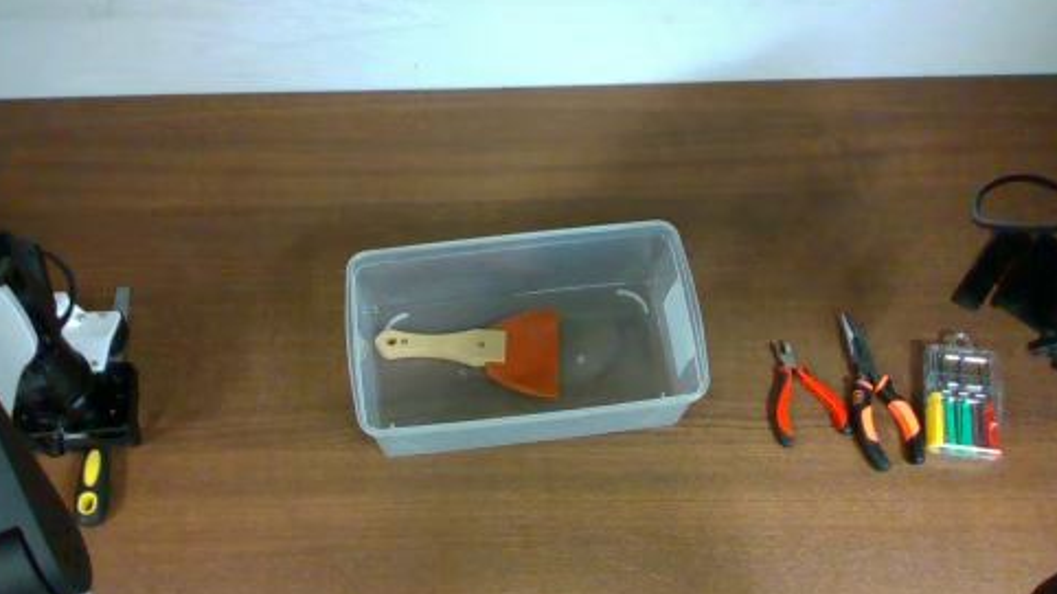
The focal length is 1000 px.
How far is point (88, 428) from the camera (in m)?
0.85
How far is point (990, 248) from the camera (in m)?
0.75
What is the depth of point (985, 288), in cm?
74.9
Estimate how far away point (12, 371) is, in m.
0.64
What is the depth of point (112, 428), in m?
0.85
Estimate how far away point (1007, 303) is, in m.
0.72
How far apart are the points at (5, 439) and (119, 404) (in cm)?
35.1
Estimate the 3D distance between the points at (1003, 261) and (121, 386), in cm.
72.1
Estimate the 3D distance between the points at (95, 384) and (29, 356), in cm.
16.5
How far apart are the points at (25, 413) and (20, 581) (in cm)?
37.9
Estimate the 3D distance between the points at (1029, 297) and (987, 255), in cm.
4.5
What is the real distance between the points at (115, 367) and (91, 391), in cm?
4.7
